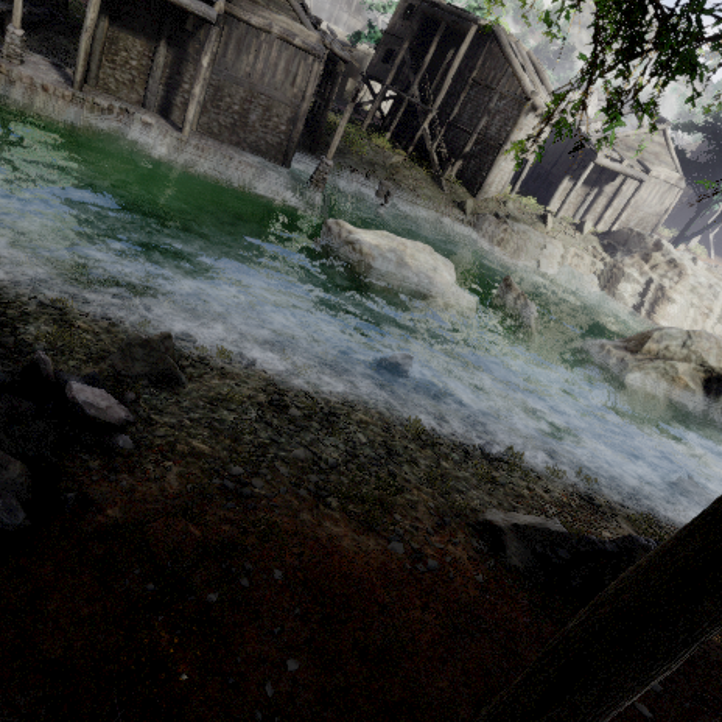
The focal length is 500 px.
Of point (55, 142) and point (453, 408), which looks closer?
point (453, 408)

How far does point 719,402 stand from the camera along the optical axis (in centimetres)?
2062

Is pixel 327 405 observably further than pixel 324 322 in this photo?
No

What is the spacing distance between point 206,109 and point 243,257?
11786 mm

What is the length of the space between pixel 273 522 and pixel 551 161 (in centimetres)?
4473

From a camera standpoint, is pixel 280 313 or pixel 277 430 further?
pixel 280 313

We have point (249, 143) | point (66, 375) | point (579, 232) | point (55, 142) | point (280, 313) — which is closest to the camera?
point (66, 375)

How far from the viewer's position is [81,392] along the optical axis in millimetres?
5650

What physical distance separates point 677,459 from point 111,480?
1763cm

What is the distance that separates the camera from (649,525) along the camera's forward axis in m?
10.7

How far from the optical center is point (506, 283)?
22.5 metres

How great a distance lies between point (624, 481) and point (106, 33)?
86.1 ft

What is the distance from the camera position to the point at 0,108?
1903cm

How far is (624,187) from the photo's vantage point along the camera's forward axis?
1630 inches

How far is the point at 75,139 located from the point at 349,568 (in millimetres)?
21807

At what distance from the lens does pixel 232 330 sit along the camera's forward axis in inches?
447

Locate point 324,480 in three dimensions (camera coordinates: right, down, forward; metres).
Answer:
(-0.53, 1.68, 6.95)

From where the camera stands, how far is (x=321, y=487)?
6653mm

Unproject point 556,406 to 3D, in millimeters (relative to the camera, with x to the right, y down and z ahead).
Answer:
(6476, 1575, 17513)

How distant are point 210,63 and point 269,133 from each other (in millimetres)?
4026

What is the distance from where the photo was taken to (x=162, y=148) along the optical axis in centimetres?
2179

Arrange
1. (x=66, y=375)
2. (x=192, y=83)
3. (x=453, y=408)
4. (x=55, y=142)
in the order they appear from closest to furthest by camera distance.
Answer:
1. (x=66, y=375)
2. (x=453, y=408)
3. (x=55, y=142)
4. (x=192, y=83)

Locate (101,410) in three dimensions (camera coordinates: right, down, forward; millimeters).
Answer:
(-3190, 609, 5810)
